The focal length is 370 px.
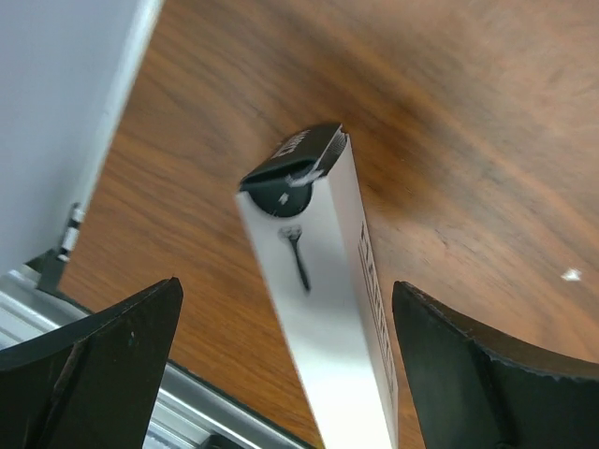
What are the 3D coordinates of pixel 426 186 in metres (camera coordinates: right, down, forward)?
(0.055, -0.019, 0.167)

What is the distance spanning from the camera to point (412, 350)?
12.2 cm

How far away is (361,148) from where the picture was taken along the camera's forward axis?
6.50 inches

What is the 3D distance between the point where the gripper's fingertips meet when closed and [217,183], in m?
0.073

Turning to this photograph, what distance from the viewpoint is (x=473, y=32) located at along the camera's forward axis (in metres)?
0.136

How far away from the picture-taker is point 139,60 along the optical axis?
16.8cm

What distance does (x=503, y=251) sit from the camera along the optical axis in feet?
0.569

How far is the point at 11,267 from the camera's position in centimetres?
24.6

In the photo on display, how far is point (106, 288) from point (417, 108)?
22.3 centimetres

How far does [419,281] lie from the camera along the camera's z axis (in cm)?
19.1

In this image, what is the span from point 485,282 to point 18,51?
22.6 centimetres

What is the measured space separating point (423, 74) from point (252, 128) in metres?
0.078

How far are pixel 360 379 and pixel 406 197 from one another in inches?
3.29

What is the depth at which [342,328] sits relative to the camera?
0.141 metres

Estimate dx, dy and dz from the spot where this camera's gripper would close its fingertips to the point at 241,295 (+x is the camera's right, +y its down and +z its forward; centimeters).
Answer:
(-3.0, 1.6, 7.3)

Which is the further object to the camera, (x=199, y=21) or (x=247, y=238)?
(x=247, y=238)

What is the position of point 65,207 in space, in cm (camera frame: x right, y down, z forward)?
(-15.8, -1.3, 23.8)

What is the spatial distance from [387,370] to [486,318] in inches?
2.39

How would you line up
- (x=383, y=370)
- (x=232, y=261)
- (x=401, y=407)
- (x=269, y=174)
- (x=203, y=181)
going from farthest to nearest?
(x=401, y=407) > (x=232, y=261) > (x=203, y=181) > (x=383, y=370) > (x=269, y=174)

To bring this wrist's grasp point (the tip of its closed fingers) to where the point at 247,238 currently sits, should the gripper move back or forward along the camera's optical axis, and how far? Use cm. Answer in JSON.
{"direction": "forward", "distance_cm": 5.2}

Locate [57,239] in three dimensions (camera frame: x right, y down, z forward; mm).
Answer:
(-176, 9, 256)

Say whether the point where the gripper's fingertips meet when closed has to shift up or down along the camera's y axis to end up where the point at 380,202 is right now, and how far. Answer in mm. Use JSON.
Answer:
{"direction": "up", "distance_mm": 36}

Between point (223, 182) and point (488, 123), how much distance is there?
0.412 ft

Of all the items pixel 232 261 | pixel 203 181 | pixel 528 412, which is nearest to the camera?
pixel 528 412

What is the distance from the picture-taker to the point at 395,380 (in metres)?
0.206

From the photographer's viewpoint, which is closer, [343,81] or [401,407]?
[343,81]

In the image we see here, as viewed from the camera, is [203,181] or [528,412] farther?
[203,181]
